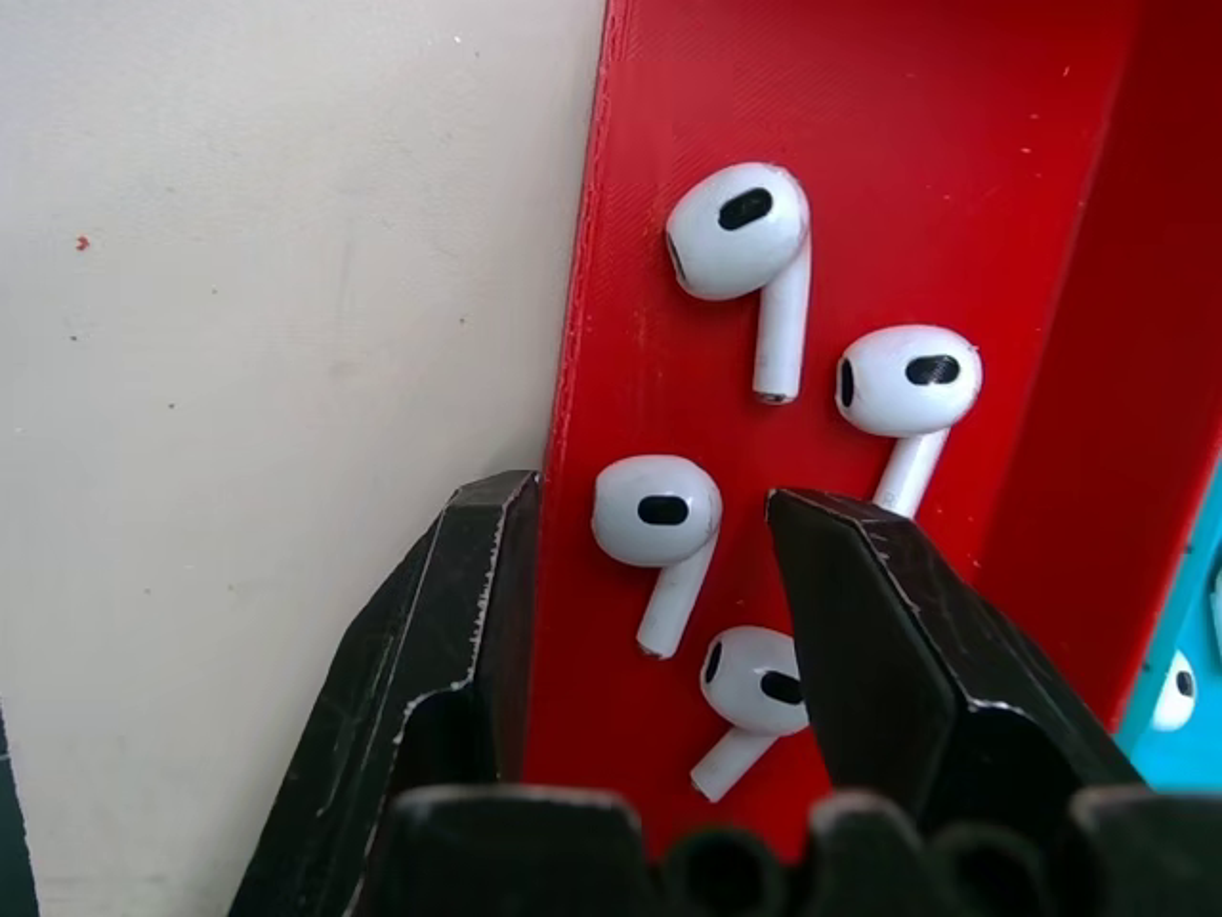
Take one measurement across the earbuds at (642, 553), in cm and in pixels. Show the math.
True size ≈ 1.5 cm
Edges: (605, 549), (711, 561)
Size in the image = sqrt((711 - 605)^2 + (561 - 549)^2) = 107 px
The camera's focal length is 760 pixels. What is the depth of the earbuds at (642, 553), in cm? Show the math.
Depth = focal length * true size / size in the image = 760 * 1.5 / 107 = 10.7 cm
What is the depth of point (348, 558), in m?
0.109
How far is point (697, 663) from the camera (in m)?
0.116
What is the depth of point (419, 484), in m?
0.107
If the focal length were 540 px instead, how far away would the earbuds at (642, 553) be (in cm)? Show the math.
Depth = focal length * true size / size in the image = 540 * 1.5 / 107 = 7.6 cm
